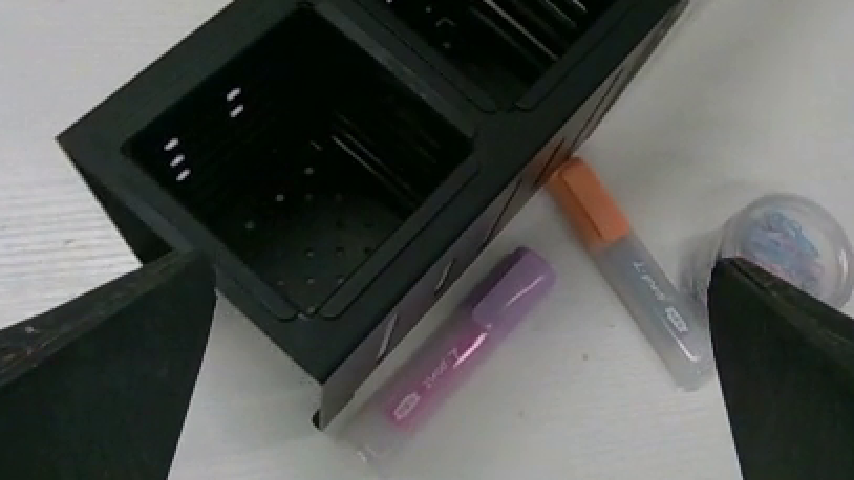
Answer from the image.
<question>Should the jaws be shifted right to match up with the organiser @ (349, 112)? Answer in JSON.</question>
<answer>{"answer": false}</answer>
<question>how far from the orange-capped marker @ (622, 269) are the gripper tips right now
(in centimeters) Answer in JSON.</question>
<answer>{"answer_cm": 24.1}</answer>
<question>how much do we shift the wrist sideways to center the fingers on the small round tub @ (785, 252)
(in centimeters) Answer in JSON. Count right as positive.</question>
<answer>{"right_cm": 13.6}</answer>
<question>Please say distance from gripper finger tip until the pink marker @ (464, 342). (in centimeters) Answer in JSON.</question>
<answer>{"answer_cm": 20.8}</answer>
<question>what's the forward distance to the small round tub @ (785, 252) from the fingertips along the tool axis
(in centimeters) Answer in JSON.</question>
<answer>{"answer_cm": 12.1}</answer>
